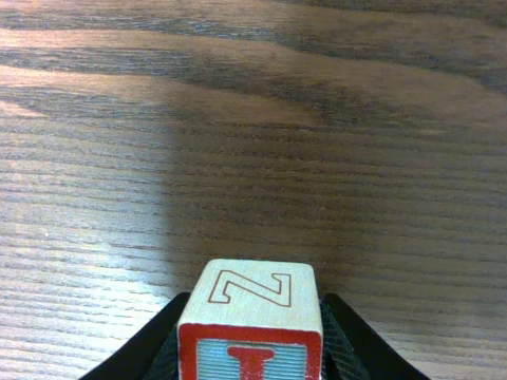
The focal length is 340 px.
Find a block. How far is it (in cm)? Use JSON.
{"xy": [248, 325], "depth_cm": 6.9}
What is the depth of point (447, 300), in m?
0.096
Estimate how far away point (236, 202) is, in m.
0.094
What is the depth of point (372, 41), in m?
0.082
